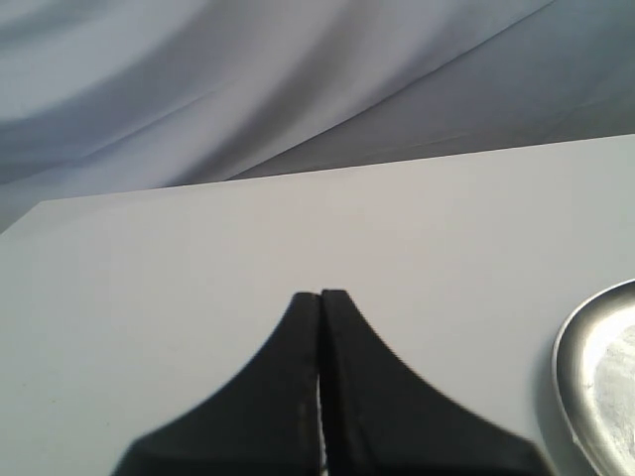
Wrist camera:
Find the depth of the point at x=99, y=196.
69.6 cm from the camera.
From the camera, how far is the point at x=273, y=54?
Roughly 95.1 cm.
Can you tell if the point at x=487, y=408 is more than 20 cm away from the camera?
yep
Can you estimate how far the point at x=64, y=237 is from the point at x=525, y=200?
The distance is about 54.0 cm.
